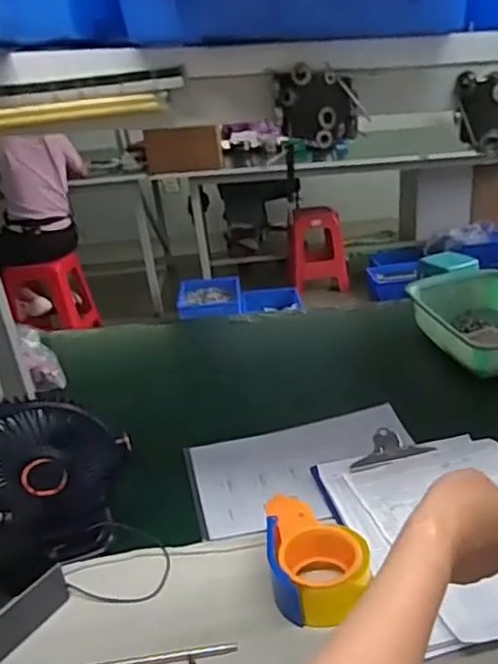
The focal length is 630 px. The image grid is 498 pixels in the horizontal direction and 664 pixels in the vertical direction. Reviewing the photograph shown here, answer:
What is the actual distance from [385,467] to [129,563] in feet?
1.079

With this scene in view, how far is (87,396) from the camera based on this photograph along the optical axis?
1.336 meters

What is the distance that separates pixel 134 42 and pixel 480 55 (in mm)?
240

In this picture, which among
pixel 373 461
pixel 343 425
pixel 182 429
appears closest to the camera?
pixel 373 461

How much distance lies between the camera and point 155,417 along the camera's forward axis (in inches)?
54.97

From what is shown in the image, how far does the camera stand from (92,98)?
1.594 feet

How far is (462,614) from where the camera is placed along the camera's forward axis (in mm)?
525

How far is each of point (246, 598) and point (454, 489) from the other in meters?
0.333

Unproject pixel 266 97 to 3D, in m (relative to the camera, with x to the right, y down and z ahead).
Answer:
(0.017, -0.158, 0.481)

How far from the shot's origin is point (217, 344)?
4.620ft

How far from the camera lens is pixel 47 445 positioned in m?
0.676

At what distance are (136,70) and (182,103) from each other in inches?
1.37

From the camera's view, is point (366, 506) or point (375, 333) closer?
point (366, 506)

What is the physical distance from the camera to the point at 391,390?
4.853 feet

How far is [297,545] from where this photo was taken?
594 mm

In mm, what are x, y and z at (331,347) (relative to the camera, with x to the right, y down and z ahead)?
(195, 44, 1454)

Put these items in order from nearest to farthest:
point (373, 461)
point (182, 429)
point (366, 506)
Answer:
1. point (366, 506)
2. point (373, 461)
3. point (182, 429)

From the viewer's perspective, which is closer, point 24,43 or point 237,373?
point 24,43

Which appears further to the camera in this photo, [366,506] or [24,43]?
[366,506]

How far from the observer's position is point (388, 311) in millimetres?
1458

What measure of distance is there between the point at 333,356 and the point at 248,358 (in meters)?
0.199

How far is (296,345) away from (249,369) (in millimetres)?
121

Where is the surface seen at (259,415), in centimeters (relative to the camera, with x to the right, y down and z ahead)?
(3.0, 19.8, 144.1)
